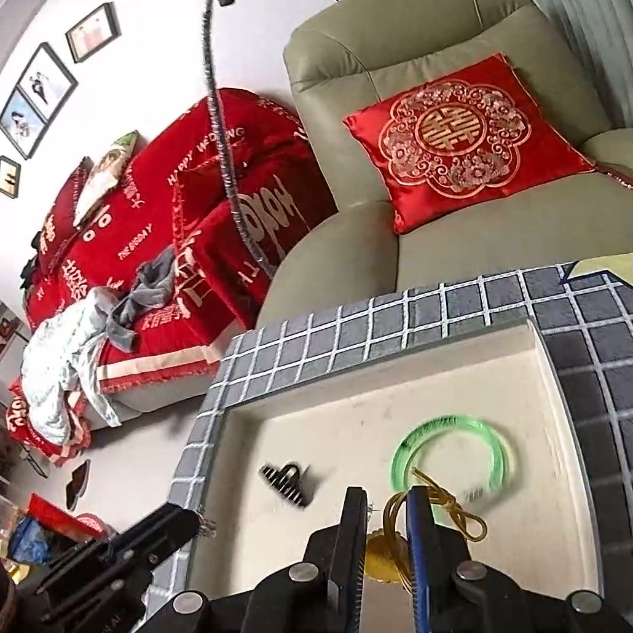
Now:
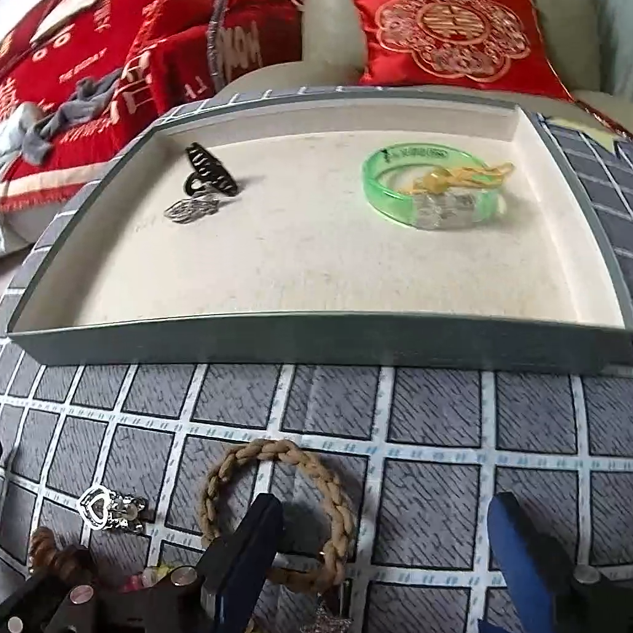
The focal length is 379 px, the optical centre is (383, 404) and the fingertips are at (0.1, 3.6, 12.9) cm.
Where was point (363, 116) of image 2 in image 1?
[395, 371]
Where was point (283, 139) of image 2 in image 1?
[337, 407]
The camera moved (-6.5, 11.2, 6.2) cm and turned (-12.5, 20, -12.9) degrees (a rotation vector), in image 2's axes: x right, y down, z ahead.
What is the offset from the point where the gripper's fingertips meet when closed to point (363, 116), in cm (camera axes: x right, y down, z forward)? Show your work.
Match in image 1: (395, 371)
Lens distortion: too large to triangulate
Depth: about 21.4 cm
Right of the camera: about -1.4 cm
Down from the camera: about -20.8 cm
From the fingertips = (right, down, depth) - fingertips = (-1.4, -20.8, 21.4) - (0.1, 3.6, 12.9) = (-1.5, -24.4, 8.5) cm
Is that point where the fingertips would close? no
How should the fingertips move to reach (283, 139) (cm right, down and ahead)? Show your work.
Match in image 1: (337, 407)
Lens distortion: too large to triangulate
Depth: about 22.3 cm
Right of the camera: about -7.4 cm
Down from the camera: about -19.7 cm
From the fingertips = (right, down, depth) - fingertips = (-7.4, -19.7, 22.3) - (0.1, 3.6, 12.9) = (-7.5, -23.3, 9.4) cm
Is that point where the fingertips would close? no
